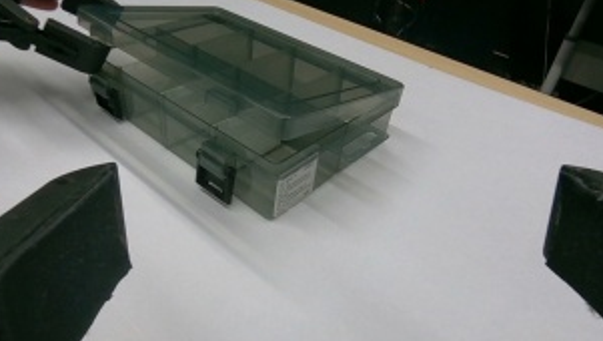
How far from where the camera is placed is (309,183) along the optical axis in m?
0.257

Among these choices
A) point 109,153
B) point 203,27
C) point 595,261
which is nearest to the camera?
point 595,261

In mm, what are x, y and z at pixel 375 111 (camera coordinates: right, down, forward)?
(48, -38, 282)

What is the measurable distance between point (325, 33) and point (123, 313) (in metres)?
0.395

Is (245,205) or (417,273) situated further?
(245,205)

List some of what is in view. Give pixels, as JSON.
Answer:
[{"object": "lid", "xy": [225, 53]}]

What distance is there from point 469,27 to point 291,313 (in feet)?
6.504

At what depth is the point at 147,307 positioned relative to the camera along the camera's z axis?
196mm

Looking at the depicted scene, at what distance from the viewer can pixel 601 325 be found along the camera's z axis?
0.709 feet

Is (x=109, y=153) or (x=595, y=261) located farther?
(x=109, y=153)

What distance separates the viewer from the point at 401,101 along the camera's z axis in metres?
0.383

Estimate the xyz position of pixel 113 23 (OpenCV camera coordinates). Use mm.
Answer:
(-132, -104, 299)

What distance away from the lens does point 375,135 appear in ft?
0.893

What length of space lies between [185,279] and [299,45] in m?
0.211

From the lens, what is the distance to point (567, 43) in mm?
1447

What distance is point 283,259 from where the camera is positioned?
8.94 inches

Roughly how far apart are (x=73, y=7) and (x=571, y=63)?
1.613 m

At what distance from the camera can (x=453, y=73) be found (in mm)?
503
